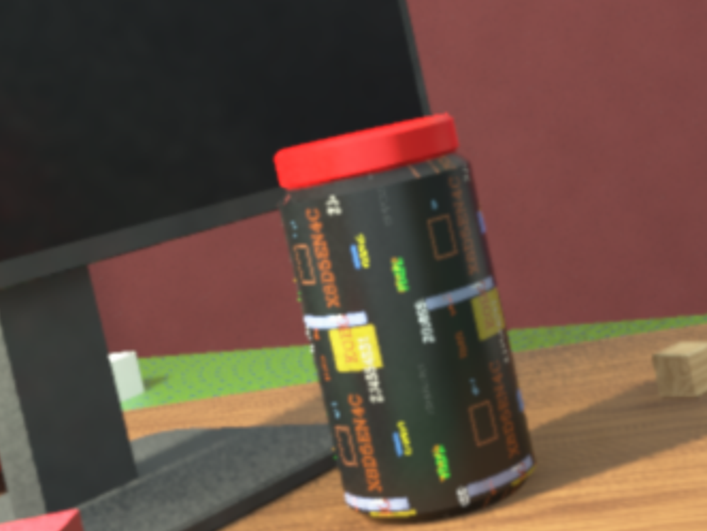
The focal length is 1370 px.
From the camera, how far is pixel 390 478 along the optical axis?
518 mm

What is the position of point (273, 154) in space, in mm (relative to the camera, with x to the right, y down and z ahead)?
(-43, -60, 738)

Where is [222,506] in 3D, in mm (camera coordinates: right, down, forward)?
(-55, 101, 579)

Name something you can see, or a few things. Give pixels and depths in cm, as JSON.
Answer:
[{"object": "jar", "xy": [405, 323], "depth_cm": 50.7}]

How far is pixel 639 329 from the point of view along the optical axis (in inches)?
31.43

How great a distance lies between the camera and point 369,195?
502 millimetres

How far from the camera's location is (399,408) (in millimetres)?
511

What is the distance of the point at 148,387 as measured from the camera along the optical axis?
99.4cm

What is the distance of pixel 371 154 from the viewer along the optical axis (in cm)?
50.3

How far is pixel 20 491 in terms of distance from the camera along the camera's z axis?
0.628m

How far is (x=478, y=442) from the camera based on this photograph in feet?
1.691
